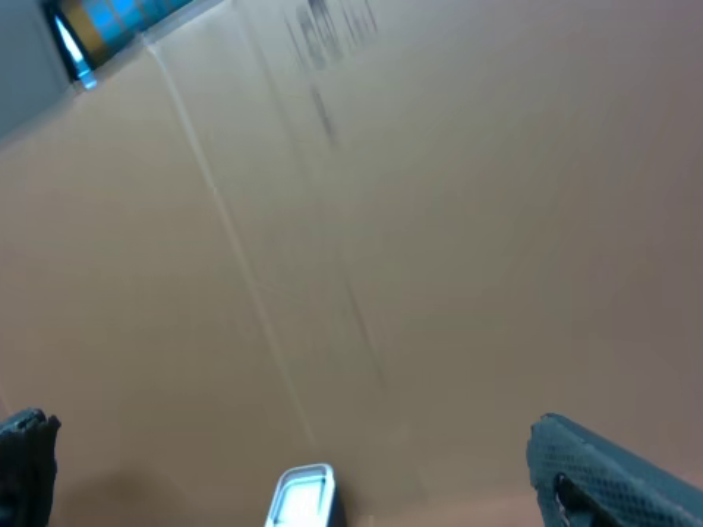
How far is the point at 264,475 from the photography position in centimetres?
74.6

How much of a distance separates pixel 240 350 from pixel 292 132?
1.093 ft

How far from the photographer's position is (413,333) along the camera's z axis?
64.9 cm

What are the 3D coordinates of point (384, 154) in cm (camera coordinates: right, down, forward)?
(4.0, -14.0, 61.5)

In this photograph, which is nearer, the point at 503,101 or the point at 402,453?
the point at 503,101

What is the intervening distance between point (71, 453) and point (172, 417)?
0.263m

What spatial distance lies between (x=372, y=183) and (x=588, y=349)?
1.082 feet

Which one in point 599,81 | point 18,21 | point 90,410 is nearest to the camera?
point 599,81

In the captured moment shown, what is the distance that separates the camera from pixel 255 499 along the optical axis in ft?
2.486

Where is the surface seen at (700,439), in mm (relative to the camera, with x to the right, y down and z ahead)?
(398, 203, 586)

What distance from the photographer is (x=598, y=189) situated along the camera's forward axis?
566 mm

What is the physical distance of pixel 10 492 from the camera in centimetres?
7.6

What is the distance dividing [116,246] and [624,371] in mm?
738

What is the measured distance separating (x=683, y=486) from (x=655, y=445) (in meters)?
0.641

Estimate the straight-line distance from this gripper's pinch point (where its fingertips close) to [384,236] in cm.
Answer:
54.6

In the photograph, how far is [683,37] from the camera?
0.522m

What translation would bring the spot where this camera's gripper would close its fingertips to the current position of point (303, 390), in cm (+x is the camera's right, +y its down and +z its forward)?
(-6.2, 15.3, 60.8)

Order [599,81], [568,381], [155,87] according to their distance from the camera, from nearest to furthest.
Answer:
1. [599,81]
2. [568,381]
3. [155,87]

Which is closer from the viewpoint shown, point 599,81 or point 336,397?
point 599,81

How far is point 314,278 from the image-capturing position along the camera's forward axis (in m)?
0.667

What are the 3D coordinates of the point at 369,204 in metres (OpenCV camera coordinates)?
(0.022, -0.078, 0.631)

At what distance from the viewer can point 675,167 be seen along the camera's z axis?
544 millimetres

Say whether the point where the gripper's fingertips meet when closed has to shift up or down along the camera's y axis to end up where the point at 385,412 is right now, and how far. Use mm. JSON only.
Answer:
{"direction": "down", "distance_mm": 175}

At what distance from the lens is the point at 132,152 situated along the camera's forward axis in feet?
2.316

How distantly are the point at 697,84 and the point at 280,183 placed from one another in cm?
48.1

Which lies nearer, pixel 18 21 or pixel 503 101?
pixel 503 101

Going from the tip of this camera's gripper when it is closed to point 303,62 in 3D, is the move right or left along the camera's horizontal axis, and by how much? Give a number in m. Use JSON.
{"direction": "left", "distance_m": 0.054}
